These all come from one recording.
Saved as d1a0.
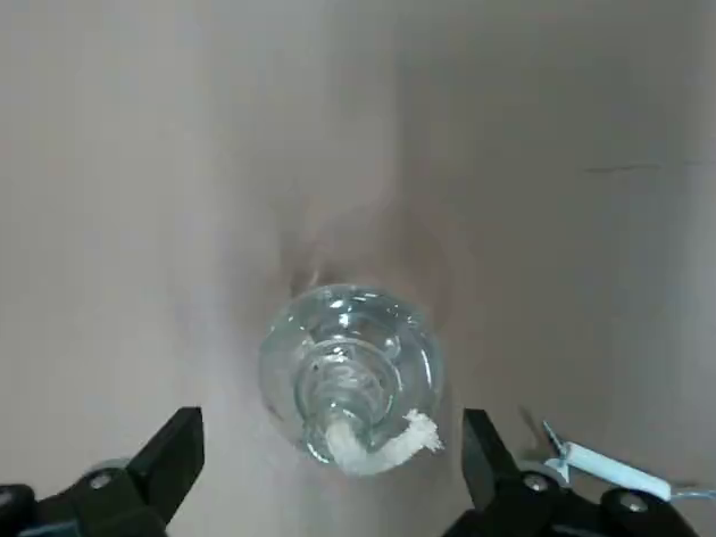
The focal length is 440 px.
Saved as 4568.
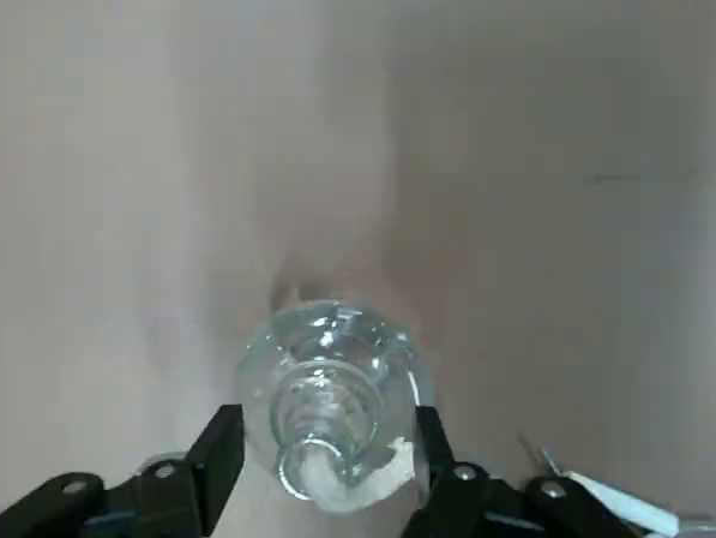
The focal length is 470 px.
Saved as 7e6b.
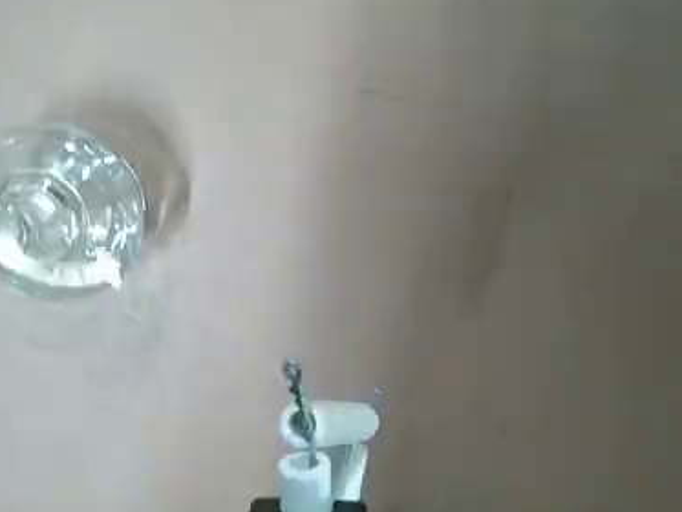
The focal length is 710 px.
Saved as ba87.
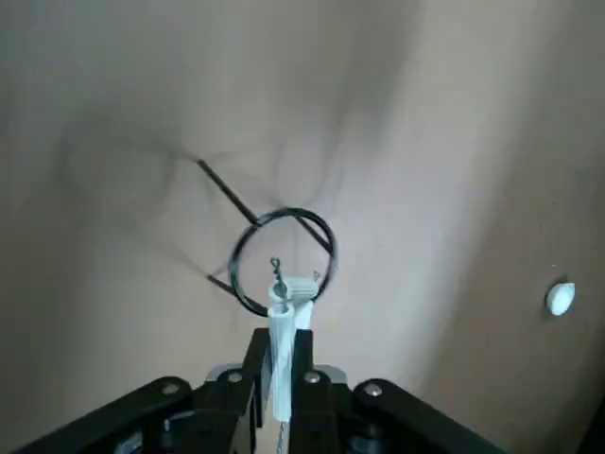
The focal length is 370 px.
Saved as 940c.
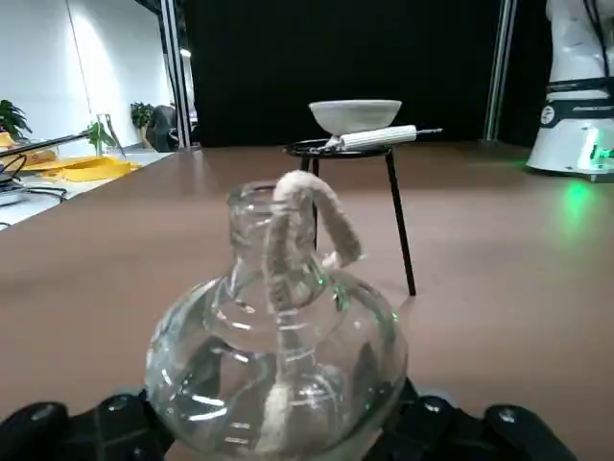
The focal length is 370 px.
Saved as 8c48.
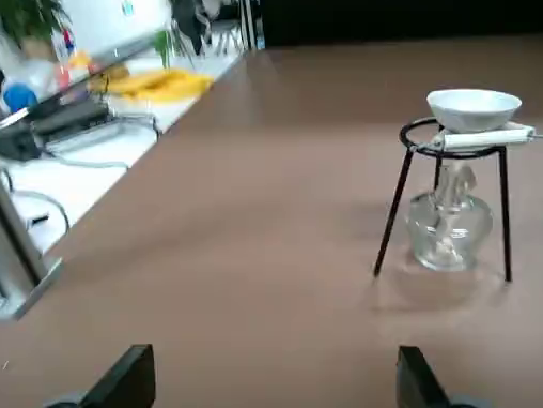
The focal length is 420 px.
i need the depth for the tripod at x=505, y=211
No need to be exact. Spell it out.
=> Thirty-four centimetres
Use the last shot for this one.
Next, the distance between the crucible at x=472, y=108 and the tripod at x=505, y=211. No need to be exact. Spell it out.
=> Eleven centimetres
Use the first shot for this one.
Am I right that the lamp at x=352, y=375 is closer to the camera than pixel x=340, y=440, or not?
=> No
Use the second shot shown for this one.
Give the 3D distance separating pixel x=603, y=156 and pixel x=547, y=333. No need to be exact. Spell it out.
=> Eight centimetres
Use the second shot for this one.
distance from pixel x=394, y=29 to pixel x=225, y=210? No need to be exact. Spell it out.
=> Eleven centimetres
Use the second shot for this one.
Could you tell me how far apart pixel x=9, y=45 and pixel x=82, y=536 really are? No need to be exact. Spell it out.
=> Twenty-two centimetres
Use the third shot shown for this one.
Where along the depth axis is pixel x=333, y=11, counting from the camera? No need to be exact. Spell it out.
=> Thirty-four centimetres
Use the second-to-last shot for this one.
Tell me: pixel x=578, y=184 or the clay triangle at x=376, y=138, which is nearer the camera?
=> The clay triangle at x=376, y=138
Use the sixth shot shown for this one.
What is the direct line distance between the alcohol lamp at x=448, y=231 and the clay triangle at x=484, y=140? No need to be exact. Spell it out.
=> Ten centimetres
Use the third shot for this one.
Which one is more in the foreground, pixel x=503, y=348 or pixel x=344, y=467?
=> Pixel x=344, y=467
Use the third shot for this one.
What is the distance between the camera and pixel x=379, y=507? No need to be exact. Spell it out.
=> Thirty-nine centimetres
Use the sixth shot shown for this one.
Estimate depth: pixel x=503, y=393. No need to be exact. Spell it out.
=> Twenty-six centimetres
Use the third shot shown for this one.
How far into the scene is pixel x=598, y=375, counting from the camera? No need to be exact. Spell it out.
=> Thirty-seven centimetres
